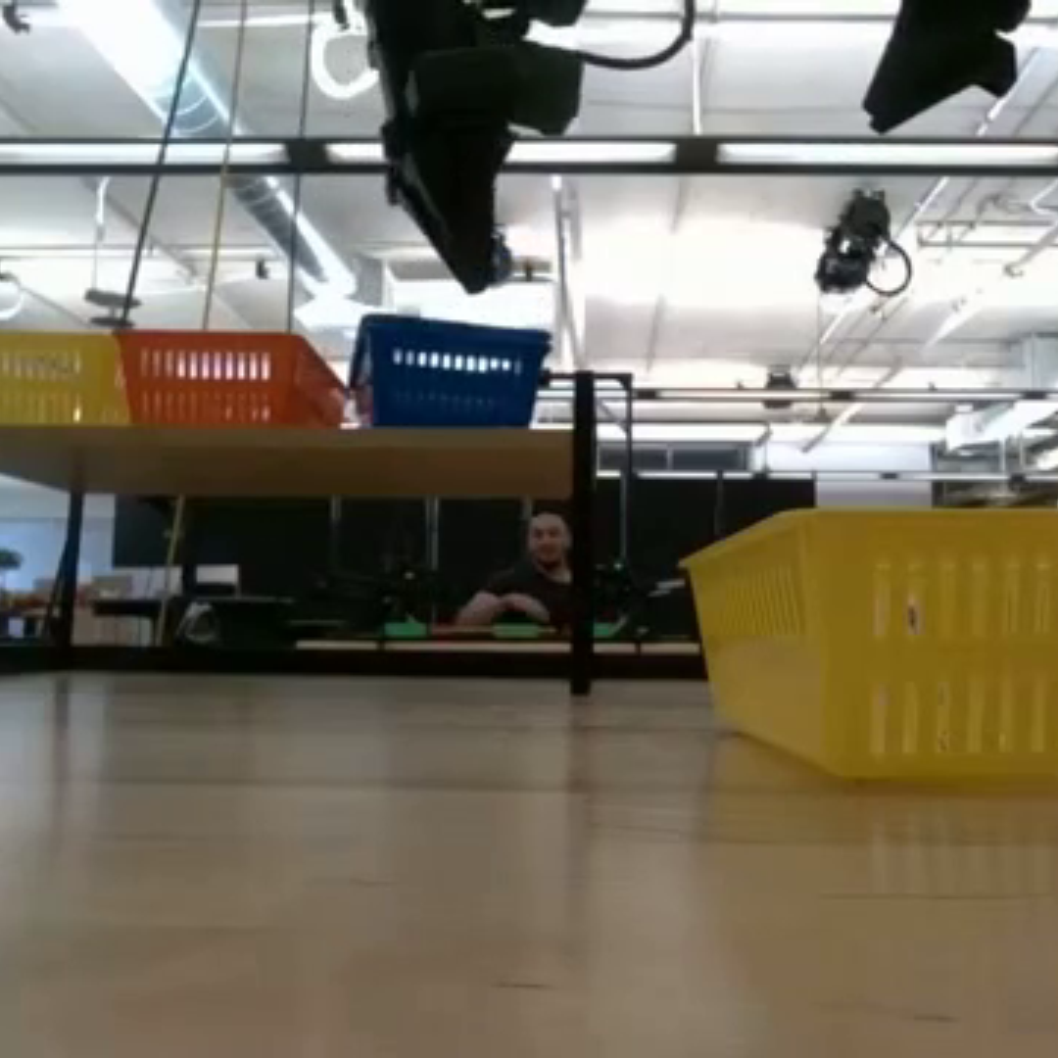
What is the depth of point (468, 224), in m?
0.52
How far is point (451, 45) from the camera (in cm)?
45.0
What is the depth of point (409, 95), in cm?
45.2
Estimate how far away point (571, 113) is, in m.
0.55
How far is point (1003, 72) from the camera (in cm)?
60.1
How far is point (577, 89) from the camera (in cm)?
53.8
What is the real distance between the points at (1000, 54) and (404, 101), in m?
0.39
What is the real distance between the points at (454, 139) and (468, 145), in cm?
0.8
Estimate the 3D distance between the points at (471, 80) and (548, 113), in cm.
11.2
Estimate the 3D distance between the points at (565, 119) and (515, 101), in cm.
8.2
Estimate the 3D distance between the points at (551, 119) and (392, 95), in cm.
9.9
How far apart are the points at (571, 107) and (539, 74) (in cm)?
2.4
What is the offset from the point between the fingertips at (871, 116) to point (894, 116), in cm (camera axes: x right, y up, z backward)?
1.6, 0.2, -0.5
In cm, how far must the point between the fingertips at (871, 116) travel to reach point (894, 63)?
3.3
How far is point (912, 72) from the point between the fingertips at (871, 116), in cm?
3.6
